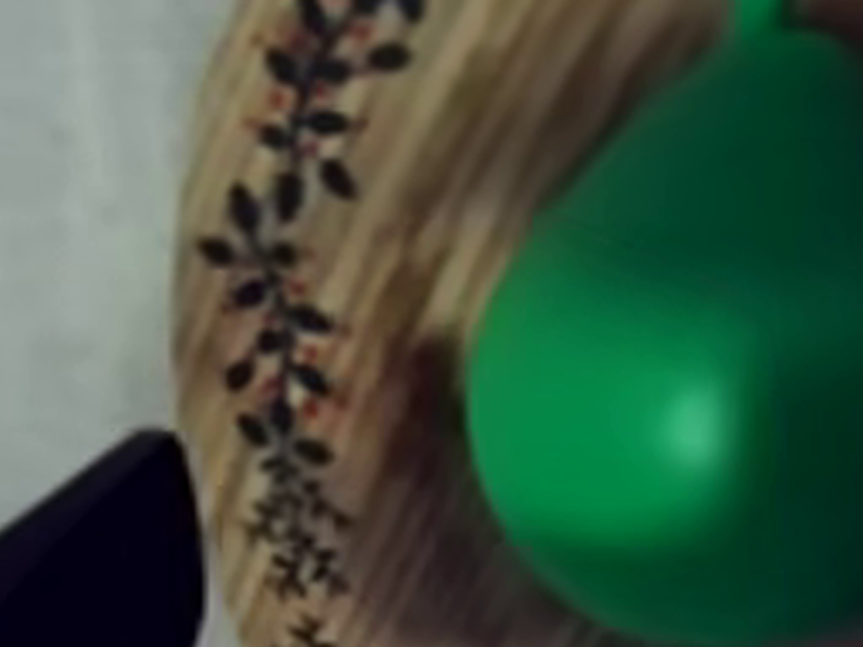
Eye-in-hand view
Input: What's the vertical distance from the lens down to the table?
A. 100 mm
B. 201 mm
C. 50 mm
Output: B
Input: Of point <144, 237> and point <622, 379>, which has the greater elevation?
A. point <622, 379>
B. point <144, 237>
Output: A
